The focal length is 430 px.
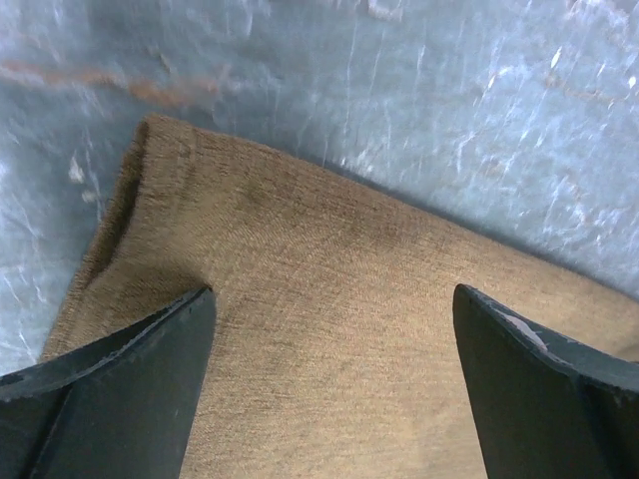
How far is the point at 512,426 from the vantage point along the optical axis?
95 mm

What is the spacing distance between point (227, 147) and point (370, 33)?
56 millimetres

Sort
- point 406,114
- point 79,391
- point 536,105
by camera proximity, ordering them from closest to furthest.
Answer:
point 79,391 → point 406,114 → point 536,105

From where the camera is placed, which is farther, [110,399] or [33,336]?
[33,336]

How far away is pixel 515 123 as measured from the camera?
0.176 metres

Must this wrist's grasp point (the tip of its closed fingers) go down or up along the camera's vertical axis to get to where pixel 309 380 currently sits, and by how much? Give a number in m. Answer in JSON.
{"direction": "down", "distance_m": 0.046}

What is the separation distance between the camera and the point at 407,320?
20.4cm

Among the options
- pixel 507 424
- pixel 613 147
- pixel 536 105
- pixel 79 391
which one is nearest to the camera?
pixel 79 391

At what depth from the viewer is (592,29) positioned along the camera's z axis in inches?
6.62

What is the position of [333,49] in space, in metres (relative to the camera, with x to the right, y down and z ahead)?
(0.004, -0.057, 0.129)

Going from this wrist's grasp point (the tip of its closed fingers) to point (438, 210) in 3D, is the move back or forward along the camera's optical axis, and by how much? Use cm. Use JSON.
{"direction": "forward", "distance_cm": 3.3}

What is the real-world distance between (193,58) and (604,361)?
0.118m

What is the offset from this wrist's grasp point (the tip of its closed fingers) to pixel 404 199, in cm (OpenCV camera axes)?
(3.0, -3.5, 2.2)

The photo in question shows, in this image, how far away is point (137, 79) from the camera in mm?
111

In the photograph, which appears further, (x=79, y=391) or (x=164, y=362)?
(x=164, y=362)

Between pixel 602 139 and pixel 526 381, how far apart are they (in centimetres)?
17.3

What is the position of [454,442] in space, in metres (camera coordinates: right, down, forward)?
(0.098, 0.147, 0.307)

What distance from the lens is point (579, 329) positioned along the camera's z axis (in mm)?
289

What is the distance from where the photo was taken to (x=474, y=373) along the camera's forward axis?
0.121 meters

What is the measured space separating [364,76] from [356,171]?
33 mm

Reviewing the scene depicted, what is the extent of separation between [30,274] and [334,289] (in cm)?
10.1

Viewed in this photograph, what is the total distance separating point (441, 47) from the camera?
0.471ft

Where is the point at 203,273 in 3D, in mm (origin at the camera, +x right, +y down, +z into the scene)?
(-38, 11, 145)

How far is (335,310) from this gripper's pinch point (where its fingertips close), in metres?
0.034

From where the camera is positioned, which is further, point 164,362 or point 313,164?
point 313,164

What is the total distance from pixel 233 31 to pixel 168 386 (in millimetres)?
93

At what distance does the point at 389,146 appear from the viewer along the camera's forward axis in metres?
0.155
